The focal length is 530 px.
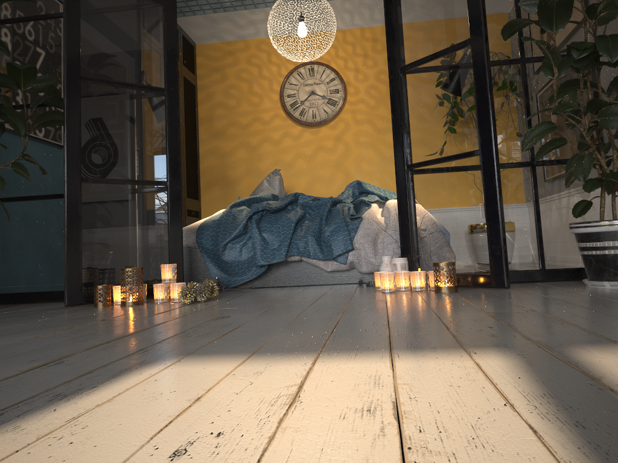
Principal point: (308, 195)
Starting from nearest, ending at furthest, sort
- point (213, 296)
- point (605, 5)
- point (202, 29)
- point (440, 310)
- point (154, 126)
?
point (440, 310), point (605, 5), point (213, 296), point (154, 126), point (202, 29)

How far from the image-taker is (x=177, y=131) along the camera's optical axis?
3.17m

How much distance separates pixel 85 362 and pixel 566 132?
8.65ft

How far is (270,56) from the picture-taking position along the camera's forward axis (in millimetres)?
5945

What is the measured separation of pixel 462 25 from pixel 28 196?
270 centimetres

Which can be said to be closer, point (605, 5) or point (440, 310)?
point (440, 310)

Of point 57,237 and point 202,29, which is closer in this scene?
point 57,237

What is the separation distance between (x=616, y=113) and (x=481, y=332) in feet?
4.61

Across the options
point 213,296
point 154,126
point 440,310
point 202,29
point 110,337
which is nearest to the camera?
point 110,337

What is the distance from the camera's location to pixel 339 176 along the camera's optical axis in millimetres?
5717

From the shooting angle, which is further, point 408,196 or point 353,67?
point 353,67

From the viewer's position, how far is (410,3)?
2959mm

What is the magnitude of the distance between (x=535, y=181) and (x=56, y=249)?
279 cm

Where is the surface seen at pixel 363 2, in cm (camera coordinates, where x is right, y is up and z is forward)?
(60, 212, 587)

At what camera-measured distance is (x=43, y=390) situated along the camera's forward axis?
97 cm

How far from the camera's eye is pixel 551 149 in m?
2.59

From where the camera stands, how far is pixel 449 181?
107 inches

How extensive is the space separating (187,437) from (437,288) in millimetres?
1974

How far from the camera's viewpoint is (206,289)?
2.65m

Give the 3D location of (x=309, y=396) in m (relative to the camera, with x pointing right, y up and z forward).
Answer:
(0.00, -0.32, 0.85)

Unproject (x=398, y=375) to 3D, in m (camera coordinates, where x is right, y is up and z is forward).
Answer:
(0.16, -0.32, 0.95)

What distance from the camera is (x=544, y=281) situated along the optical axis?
9.27 feet

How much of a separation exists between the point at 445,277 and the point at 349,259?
0.93 meters
